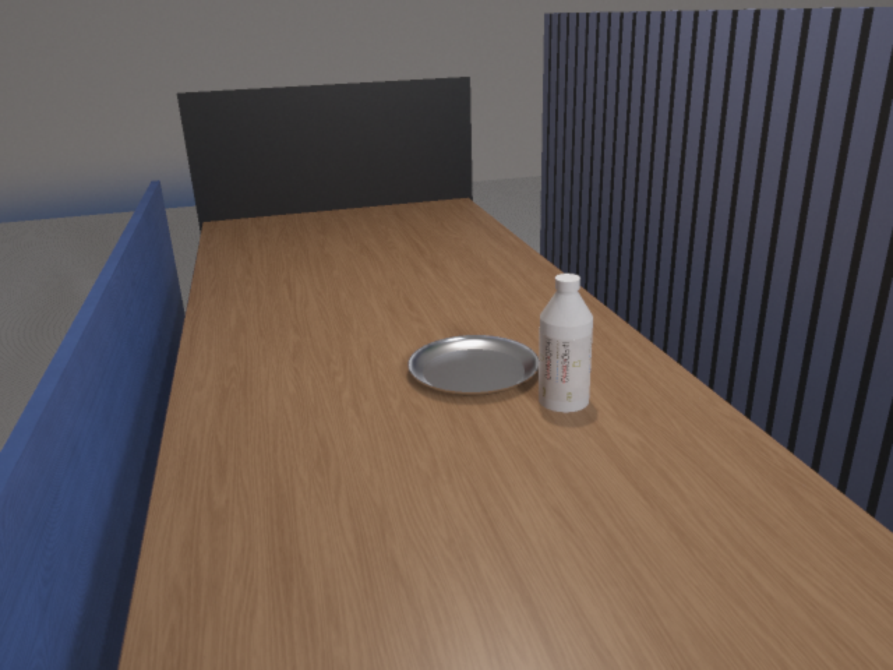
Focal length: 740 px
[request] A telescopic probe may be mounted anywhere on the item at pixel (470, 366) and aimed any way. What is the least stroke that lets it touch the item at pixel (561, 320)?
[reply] 2.1cm
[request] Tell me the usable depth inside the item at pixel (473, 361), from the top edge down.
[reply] 1.4cm
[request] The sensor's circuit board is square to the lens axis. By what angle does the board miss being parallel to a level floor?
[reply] 66 degrees
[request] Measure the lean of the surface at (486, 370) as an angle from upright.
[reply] 90 degrees
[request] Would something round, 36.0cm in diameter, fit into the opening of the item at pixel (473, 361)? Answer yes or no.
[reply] no
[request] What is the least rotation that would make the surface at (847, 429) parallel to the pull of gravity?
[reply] 0 degrees
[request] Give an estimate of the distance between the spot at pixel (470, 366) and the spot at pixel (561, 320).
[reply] 21.1cm
